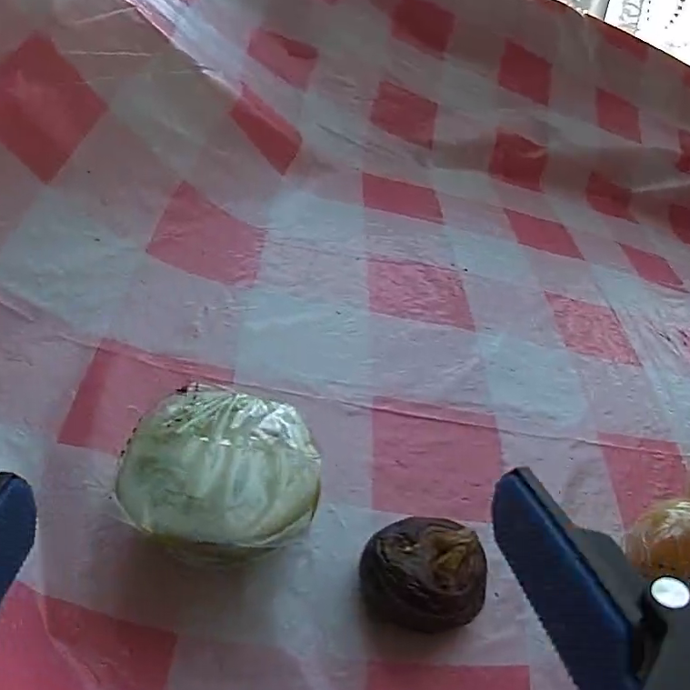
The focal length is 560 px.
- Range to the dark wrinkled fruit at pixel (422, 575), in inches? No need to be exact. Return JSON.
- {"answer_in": 6}
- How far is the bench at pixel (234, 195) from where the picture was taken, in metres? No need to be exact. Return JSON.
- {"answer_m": 0.32}
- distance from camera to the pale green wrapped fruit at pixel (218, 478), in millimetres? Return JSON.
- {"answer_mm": 150}
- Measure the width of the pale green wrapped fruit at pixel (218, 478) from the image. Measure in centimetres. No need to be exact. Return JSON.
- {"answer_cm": 6}
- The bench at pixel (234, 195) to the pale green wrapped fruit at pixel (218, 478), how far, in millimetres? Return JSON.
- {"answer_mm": 203}
